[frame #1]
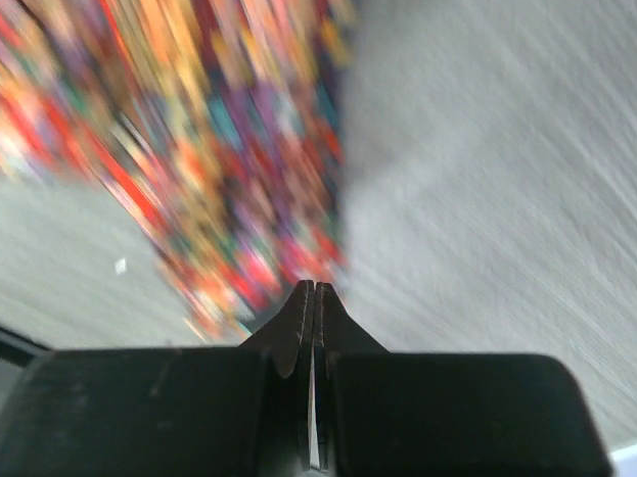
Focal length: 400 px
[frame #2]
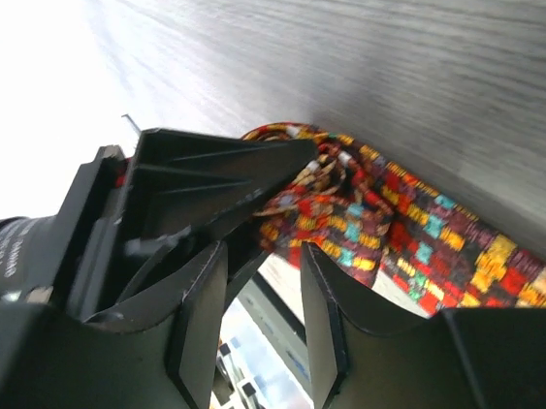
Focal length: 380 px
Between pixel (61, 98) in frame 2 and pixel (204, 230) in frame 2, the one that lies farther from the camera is pixel (61, 98) in frame 2.
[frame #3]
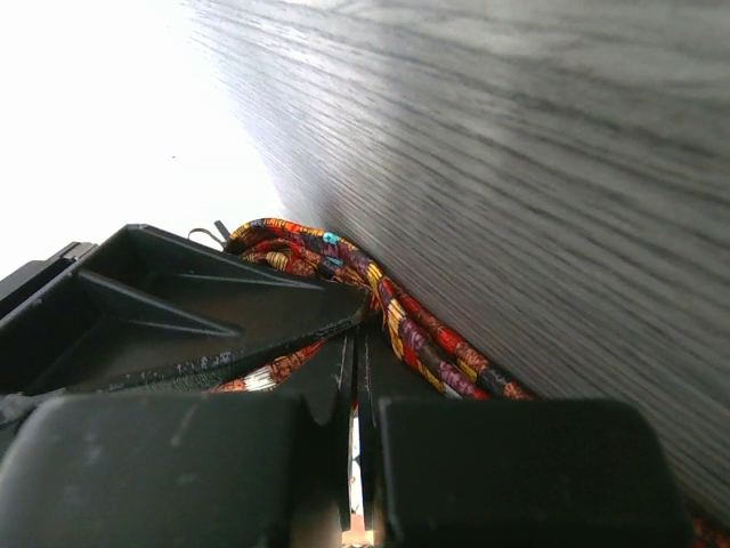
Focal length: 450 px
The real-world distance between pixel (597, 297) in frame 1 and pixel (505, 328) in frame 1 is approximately 1.9 inches.
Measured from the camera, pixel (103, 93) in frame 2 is 28.8 inches away.
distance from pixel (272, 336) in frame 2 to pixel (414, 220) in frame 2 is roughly 13.8 inches
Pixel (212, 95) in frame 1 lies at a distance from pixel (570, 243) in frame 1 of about 6.7 inches.
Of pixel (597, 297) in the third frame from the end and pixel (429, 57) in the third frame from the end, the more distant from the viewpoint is pixel (597, 297) in the third frame from the end.
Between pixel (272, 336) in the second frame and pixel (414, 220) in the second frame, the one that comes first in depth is pixel (414, 220) in the second frame.
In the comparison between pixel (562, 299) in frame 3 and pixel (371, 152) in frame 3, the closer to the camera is pixel (562, 299) in frame 3.
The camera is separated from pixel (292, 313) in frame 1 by 4.2 inches.
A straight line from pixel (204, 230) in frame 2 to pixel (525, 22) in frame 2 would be 4.5 inches long.
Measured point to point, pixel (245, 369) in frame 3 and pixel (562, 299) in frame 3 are 3.3 inches apart.
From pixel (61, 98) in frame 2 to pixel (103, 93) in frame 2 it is 2.9 inches.
